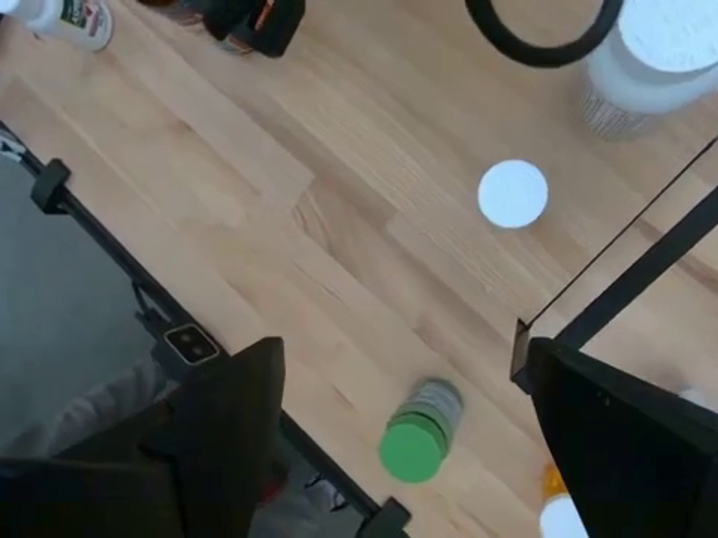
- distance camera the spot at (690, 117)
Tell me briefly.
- Estimated at 0.308 meters.
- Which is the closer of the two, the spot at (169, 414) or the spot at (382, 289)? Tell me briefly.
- The spot at (169, 414).
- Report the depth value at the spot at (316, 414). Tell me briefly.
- About 0.464 meters from the camera.
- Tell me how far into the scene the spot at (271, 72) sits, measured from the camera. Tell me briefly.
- Roughly 0.446 meters from the viewpoint.
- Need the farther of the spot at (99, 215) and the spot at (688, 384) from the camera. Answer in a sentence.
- The spot at (99, 215) lies farther out.
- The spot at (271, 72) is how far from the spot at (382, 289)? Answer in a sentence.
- The distance is about 0.223 meters.
